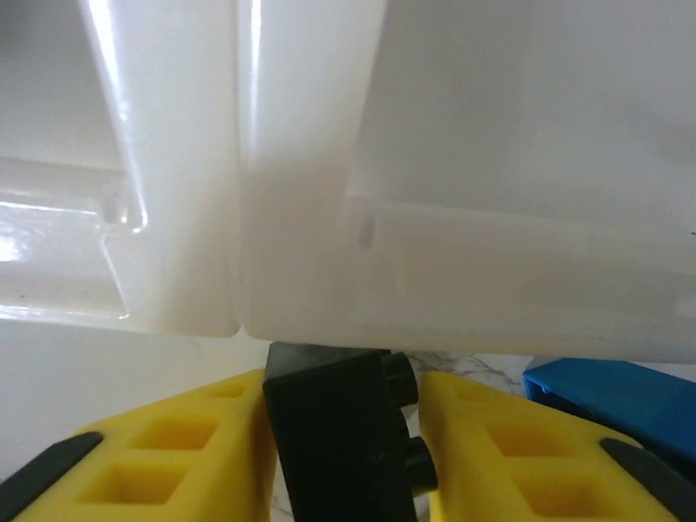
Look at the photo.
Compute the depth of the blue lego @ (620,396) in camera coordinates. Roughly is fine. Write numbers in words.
Eight centimetres
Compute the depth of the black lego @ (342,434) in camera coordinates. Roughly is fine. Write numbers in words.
Seven centimetres
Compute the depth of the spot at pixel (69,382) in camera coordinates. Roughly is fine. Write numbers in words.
Nine centimetres
